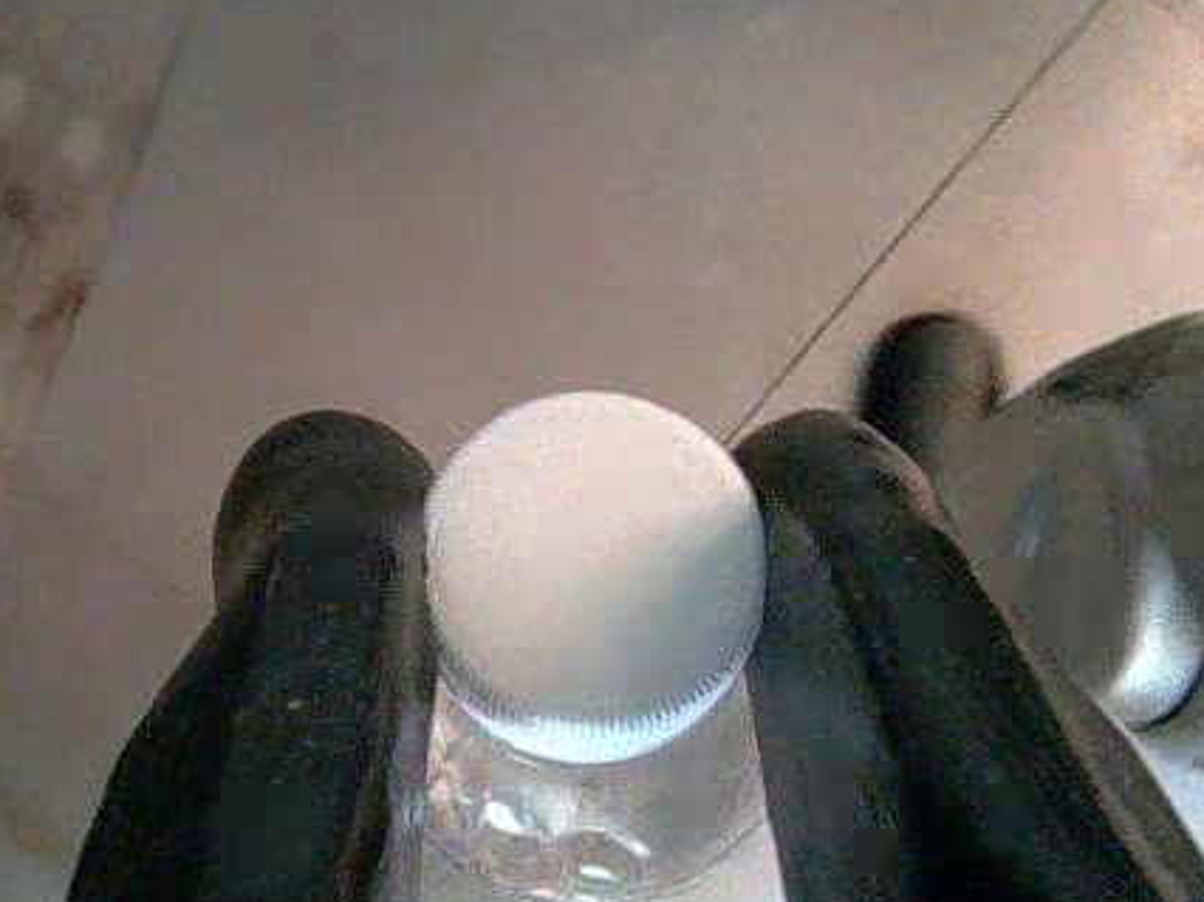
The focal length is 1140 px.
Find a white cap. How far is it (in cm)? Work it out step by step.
Pixel: (594, 527)
Endpoints: (596, 394), (596, 762)
Size in the image = 762 − 394 = 368 px
True size ≈ 2.9 cm
Distance from the camera = focal length × true size / size in the image = 1140 × 2.9 / 368 = 9.0 cm
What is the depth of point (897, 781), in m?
0.06
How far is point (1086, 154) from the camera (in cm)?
54.9
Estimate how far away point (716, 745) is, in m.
0.10
